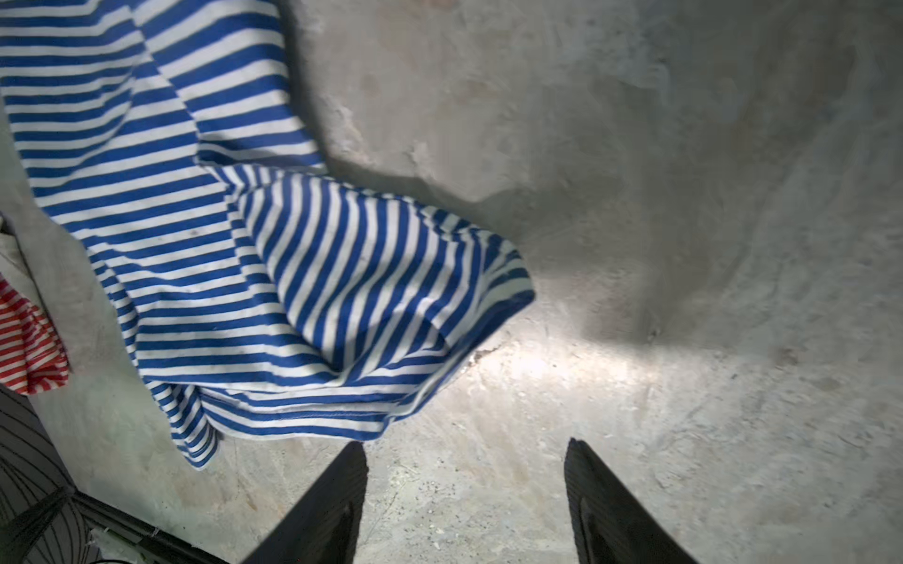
distance left right from fingers to the striped cloth at pixel 305,298 (centimeters)? Just the number. Positive means right. -7.1
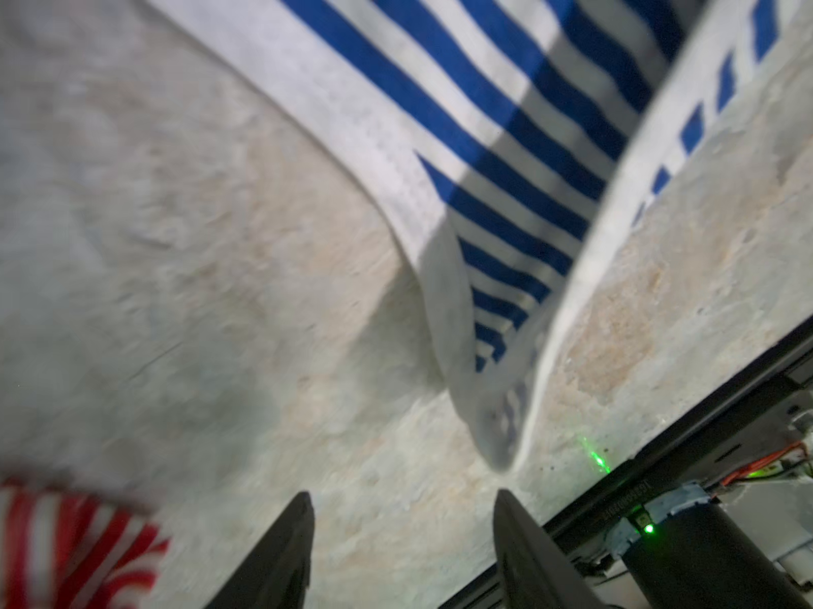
distance left right from fingers to the striped cloth at pixel 19,546 (centimeters)? Just the number. Count right as positive. -9.7
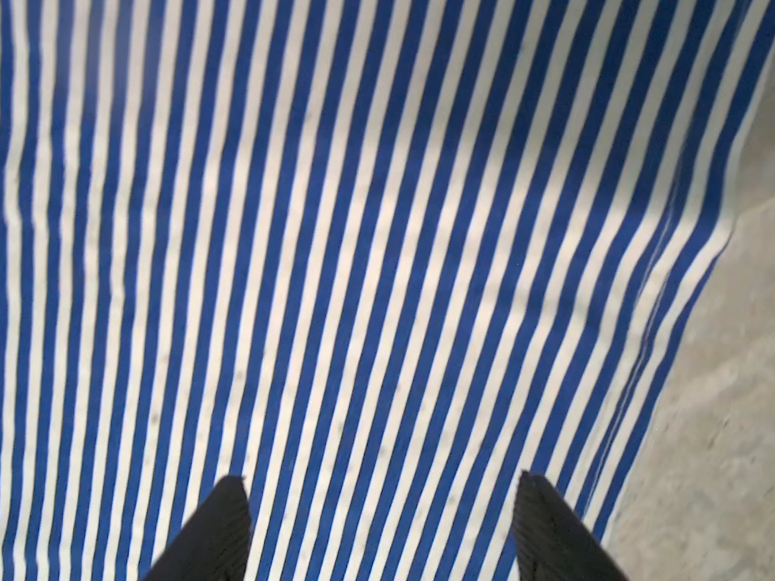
distance left right from fingers to the striped cloth at pixel 189,149 (centimeters)? Just the number. Positive means right. -5.6
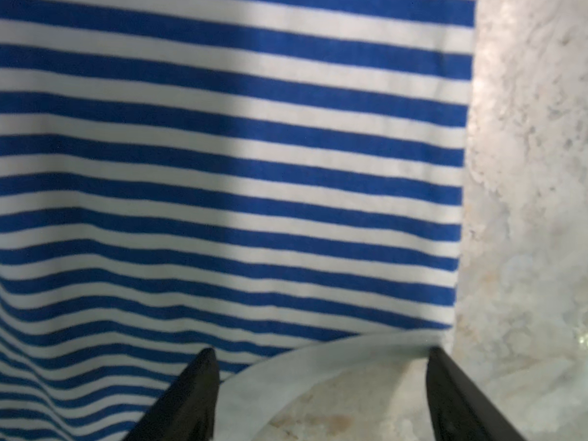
distance left right from fingers to the striped cloth at pixel 168,65 (centimeters)? Just the number. Positive means right. -3.4
